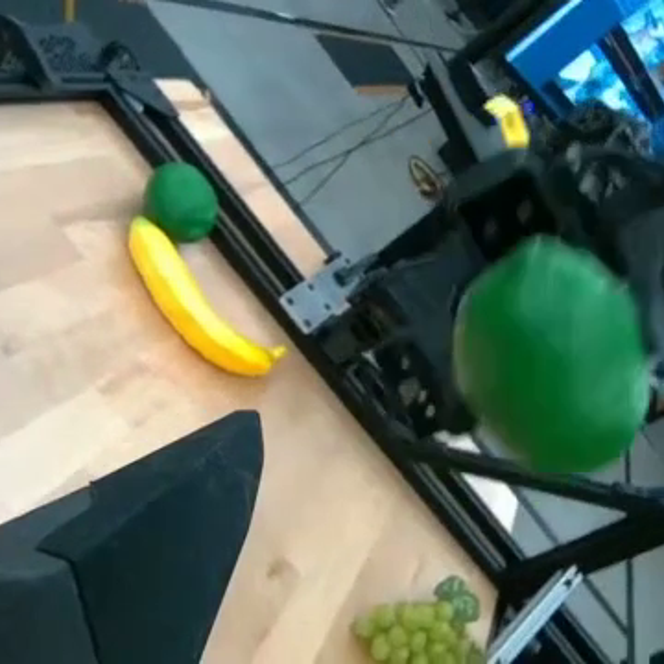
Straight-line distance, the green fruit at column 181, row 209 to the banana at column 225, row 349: 142 millimeters.
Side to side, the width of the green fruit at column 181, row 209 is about 73 millimeters.
